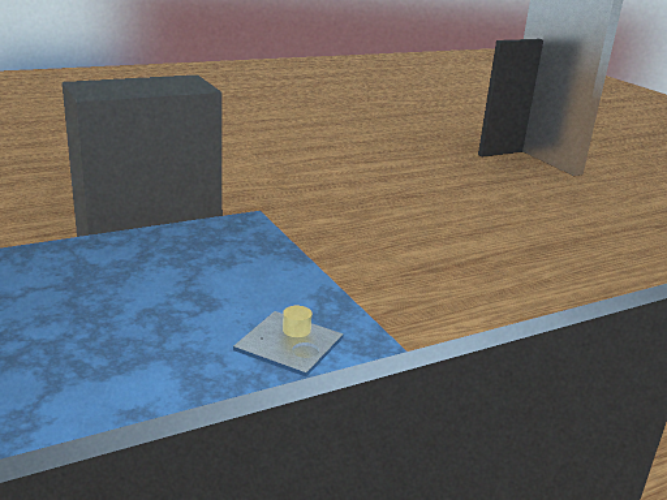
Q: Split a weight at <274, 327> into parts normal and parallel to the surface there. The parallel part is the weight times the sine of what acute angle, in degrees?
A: approx. 0 degrees
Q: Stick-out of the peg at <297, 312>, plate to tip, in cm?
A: approx. 3.2cm
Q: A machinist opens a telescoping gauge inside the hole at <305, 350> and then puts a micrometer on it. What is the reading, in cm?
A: approx. 4.3cm
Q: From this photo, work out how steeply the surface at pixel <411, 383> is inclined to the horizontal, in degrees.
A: approx. 90 degrees
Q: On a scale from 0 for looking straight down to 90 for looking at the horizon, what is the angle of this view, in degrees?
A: approx. 64 degrees
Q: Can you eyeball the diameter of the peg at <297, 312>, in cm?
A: approx. 4.7cm
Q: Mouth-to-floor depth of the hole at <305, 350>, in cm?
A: approx. 0.6cm
